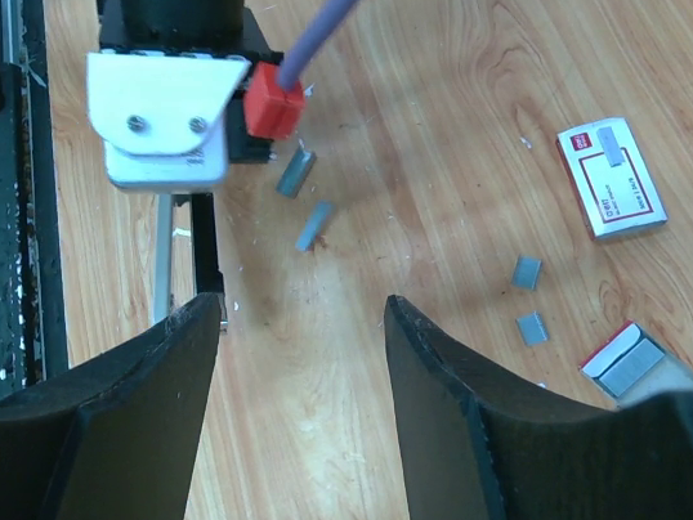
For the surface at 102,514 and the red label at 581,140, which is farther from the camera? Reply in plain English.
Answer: The more distant is the red label at 581,140.
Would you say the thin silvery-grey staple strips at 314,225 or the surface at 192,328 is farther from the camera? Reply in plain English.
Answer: The thin silvery-grey staple strips at 314,225 is deeper.
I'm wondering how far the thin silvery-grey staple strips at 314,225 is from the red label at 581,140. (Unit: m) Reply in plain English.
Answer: Roughly 0.173 m.
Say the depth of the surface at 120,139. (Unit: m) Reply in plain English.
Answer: Maybe 0.157 m.
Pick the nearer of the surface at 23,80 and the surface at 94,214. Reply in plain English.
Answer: The surface at 94,214, I think.
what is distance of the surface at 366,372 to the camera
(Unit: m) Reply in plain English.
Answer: I'd estimate 0.310 m.
